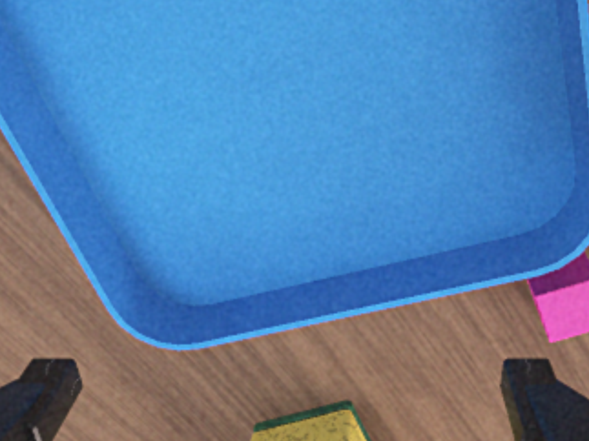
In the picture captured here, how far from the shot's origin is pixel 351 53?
241 mm

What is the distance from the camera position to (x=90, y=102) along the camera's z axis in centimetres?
26.3

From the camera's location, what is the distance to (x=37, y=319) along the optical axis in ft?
1.07

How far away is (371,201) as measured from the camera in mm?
270

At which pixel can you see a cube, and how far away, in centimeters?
[569,299], 25.5 centimeters

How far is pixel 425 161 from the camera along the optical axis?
10.17 inches

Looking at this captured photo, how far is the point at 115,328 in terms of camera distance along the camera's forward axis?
324 mm

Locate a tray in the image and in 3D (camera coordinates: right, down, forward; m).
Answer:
[299,61], at (0.003, -0.062, 0.244)

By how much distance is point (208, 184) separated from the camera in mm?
275
